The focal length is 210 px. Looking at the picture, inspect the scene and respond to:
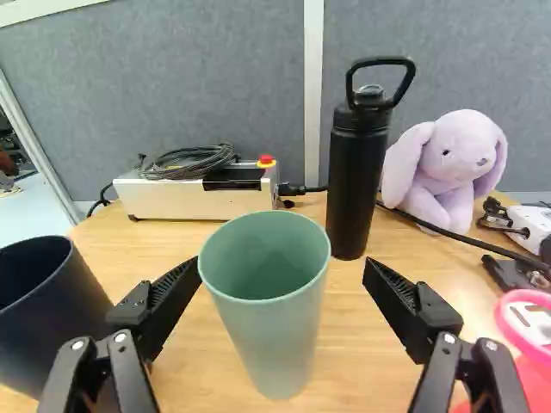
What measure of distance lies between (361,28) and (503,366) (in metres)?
0.574

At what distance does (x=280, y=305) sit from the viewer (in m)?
0.103

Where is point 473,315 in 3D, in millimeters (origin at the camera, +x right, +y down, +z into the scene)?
(237, 125, 250)

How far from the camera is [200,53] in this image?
1.501 ft

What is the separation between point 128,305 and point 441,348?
162mm

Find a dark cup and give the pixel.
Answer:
(43, 318)

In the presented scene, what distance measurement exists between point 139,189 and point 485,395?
1.688 feet

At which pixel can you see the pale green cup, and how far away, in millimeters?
(274,335), 119 millimeters

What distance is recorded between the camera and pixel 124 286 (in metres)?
0.308

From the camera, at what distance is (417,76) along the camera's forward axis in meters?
0.464

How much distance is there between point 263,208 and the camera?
0.416 m

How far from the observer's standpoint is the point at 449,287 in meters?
0.285

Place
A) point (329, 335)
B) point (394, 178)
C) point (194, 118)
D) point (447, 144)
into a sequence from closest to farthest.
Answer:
1. point (329, 335)
2. point (447, 144)
3. point (394, 178)
4. point (194, 118)

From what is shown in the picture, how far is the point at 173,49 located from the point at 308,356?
62.7cm

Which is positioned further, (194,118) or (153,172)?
(194,118)

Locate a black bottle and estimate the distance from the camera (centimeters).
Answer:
(355, 171), 25.4 centimeters

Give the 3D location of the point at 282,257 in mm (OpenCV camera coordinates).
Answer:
(0, 40, 191)

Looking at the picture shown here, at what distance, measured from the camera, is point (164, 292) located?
13.0 cm

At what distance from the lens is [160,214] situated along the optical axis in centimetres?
44.0

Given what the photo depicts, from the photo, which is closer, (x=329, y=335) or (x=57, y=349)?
(x=57, y=349)
